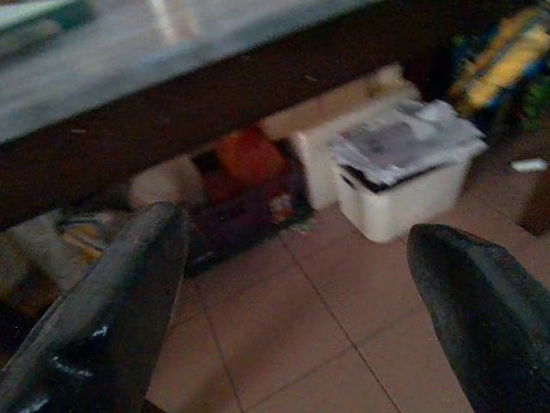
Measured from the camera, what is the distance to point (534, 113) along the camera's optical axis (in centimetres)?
105.9

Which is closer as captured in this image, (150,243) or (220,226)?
(150,243)

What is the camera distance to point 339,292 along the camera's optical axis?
896 millimetres

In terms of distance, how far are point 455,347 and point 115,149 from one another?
250mm

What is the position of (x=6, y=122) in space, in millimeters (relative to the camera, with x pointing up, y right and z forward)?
(52, -170, 215)

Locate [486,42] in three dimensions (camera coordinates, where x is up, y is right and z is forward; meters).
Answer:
(0.429, 0.544, 0.903)

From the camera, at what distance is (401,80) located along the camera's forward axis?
1.005m

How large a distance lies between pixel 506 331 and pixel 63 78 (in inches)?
11.40

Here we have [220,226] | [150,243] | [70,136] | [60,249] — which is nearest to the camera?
[150,243]

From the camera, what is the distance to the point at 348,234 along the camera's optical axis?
1009mm

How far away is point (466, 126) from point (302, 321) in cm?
62.7

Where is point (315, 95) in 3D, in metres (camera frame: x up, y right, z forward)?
(0.098, 0.033, 0.305)

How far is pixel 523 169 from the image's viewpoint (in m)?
1.042

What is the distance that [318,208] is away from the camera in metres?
1.104

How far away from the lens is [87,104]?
220mm

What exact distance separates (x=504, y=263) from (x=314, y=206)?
1027 mm

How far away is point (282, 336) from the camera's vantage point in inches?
33.44

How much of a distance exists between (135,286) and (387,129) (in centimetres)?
90.2

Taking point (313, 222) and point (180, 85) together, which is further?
point (313, 222)

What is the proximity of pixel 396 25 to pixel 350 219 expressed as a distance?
786 millimetres

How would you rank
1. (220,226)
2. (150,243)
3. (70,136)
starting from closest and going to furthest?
(150,243), (70,136), (220,226)

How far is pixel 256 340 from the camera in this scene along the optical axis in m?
0.854

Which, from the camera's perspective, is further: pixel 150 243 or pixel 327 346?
pixel 327 346
